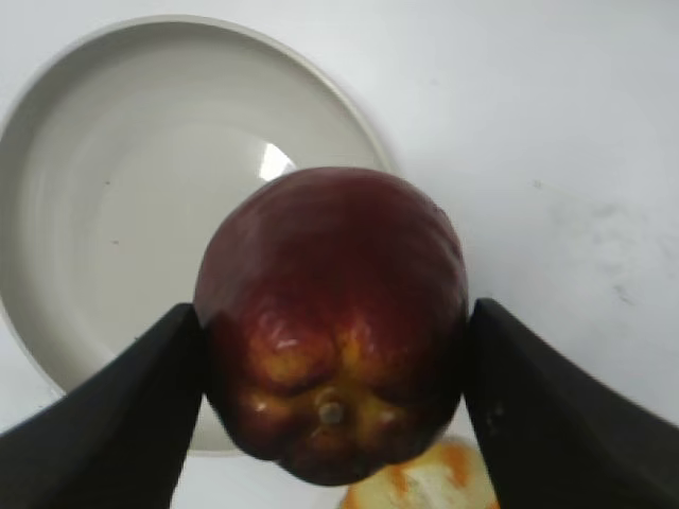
Report the depth value at the apple @ (334,319). Measure in inches. Number only.
3.8
Compute the depth of the spot at pixel (384,205) in camera coordinates. Measure in inches. Number only.
4.7
I'm trying to tell which is farther from the camera, the orange-yellow pumpkin-like fruit @ (424,491) or the spot at pixel (654,423).
orange-yellow pumpkin-like fruit @ (424,491)
Please compute the straight-line distance between the apple @ (334,319) and the spot at pixel (301,298). Measure in inches. Number only.
0.3
Please determine how far apart the orange-yellow pumpkin-like fruit @ (424,491) and the spot at pixel (412,467) are. Measure in inches. Number only.
0.5
Need depth of the spot at pixel (334,477) from the camera. Measure in inches. Number only.
4.0
